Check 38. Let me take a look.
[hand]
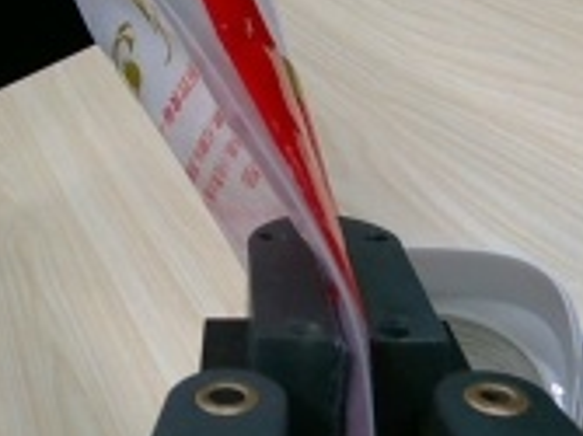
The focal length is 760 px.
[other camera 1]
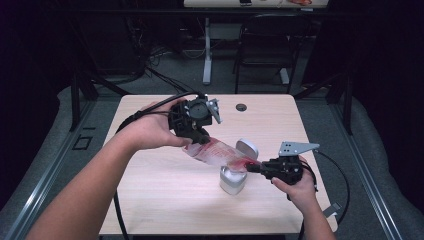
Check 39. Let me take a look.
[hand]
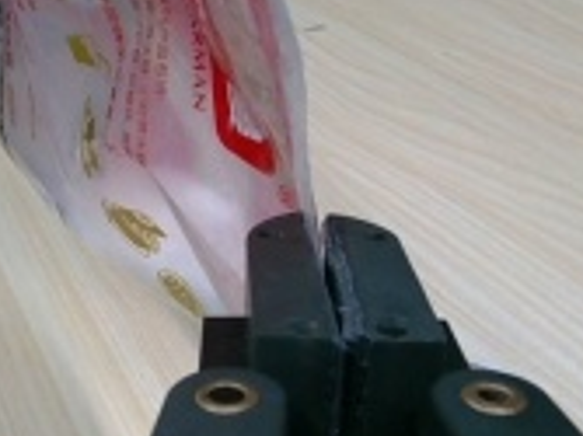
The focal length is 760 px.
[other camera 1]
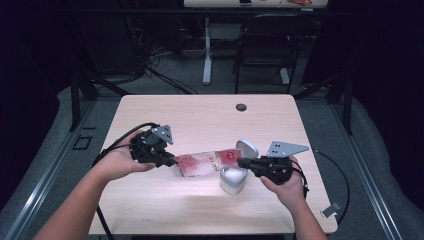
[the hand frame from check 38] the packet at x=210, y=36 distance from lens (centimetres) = 8.8
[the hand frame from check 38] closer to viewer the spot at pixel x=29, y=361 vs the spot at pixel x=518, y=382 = spot at pixel x=518, y=382
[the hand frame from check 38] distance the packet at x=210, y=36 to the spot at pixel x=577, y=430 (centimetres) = 5.7
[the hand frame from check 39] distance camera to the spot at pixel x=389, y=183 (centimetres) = 41.0
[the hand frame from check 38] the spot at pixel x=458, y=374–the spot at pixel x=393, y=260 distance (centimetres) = 2.7
